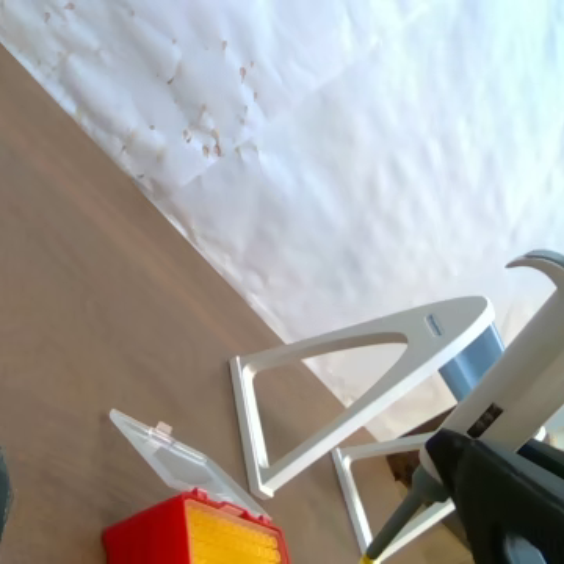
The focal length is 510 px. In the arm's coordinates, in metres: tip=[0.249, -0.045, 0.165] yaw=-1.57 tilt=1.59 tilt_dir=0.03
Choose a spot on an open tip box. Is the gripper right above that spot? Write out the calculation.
Open tip box: at (196, 535)
Going straight down, the gripper lands: left of the picture
Offset right in the picture ~ 0.125 m
Offset up in the picture ~ 0.119 m
Picture right, in the arm's axes = (cos(yaw), sin(yaw)) = (cos(-1.57), sin(-1.57)) = (0.001, -1.000)
Picture up, in the arm's axes = (-sin(yaw), cos(yaw)) = (1.000, 0.001)
Move = offset right * picture right + offset up * picture up = 0.125 * (0.001, -1.000) + 0.119 * (1.000, 0.001) = (0.119, -0.125) m
Goal = tip + move = (0.249, -0.045) + (0.119, -0.125) = (0.368, -0.170) m
Distance to move = sqrt(0.119**2 + (-0.125)**2) = 0.173 m
Lined up (within 0.02 m)? 0.173 >= 0.02, so no
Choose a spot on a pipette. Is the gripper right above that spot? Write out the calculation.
Pipette: at (561, 336)
Going straight down, the gripper lands: left of the picture
Offset right in the picture ~ 0.118 m
Offset up in the picture ~ 0.138 m
Picture right, in the arm's axes = (cos(yaw), sin(yaw)) = (cos(-1.57), sin(-1.57)) = (0.001, -1.000)
Picture up, in the arm's axes = (-sin(yaw), cos(yaw)) = (1.000, 0.001)
Move = offset right * picture right + offset up * picture up = 0.118 * (0.001, -1.000) + 0.138 * (1.000, 0.001) = (0.138, -0.118) m
Goal = tip + move = (0.249, -0.045) + (0.138, -0.118) = (0.387, -0.163) m
Distance to move = sqrt(0.138**2 + (-0.118)**2) = 0.182 m
Lined up (within 0.02 m)? 0.182 >= 0.02, so no
